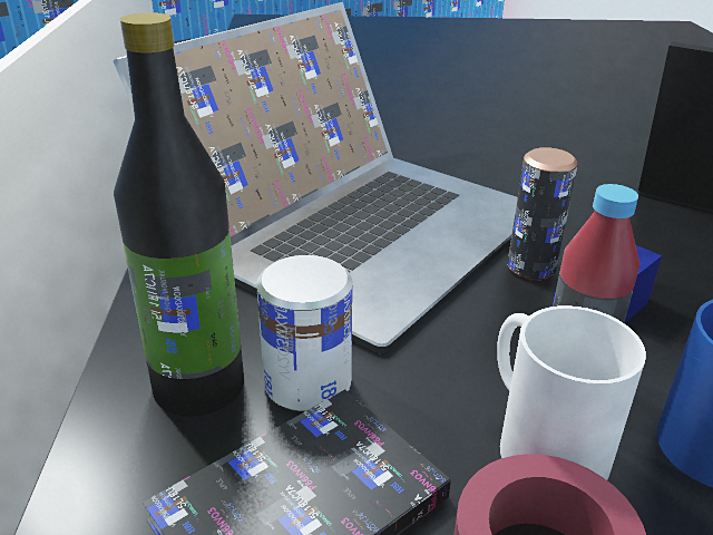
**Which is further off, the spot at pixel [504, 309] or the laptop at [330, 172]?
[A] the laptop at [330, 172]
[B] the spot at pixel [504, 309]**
A

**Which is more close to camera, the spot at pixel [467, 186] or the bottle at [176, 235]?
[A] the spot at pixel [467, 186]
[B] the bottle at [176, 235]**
B

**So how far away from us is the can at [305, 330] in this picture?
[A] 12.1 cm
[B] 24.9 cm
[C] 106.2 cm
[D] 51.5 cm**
D

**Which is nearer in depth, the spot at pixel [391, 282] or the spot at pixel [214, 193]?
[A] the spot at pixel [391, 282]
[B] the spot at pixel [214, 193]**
B

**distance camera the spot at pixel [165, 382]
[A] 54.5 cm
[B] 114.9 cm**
A

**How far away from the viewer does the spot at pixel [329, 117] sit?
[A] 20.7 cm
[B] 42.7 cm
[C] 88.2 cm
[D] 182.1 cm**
C

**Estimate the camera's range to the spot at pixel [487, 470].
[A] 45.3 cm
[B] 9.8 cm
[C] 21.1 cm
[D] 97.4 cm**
A

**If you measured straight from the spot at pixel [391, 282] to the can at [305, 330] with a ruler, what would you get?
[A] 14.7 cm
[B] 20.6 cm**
B

